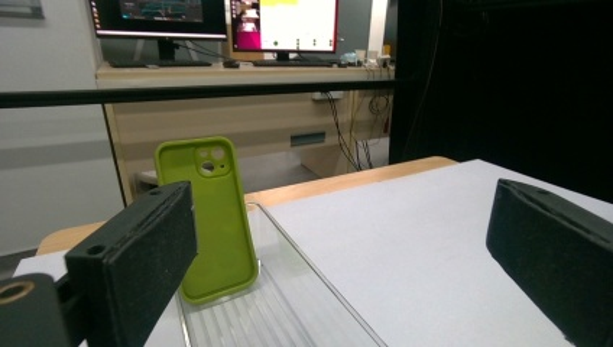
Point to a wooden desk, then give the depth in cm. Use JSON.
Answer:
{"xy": [239, 109], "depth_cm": 146.3}

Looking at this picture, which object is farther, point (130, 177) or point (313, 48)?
point (313, 48)

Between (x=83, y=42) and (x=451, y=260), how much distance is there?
51.18 inches

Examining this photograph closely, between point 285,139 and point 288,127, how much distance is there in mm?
62

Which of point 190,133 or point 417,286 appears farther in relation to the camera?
point 190,133

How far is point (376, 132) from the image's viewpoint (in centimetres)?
191.7

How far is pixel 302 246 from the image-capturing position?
15.16 inches

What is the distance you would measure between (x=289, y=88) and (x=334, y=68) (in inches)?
21.29

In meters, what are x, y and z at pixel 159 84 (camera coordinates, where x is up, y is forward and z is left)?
(0.349, 1.235, 0.586)

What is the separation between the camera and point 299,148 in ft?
5.576

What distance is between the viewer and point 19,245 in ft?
3.932

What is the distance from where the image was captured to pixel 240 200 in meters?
0.319

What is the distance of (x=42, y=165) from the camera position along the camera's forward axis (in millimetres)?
1141

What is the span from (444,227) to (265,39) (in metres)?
1.578

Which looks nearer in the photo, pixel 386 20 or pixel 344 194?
pixel 344 194

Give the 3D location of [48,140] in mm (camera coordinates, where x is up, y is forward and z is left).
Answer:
(115, 1125, 940)

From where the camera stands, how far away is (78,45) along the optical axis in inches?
42.01

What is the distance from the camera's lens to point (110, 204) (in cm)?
130.3
